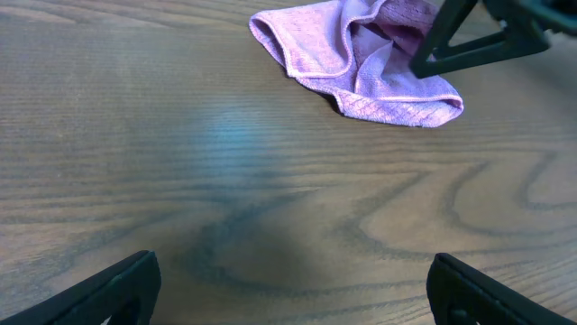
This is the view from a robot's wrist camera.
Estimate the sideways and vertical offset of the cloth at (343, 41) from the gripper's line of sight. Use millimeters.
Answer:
right by 54 and up by 52
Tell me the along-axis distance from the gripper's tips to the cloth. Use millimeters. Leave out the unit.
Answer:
249
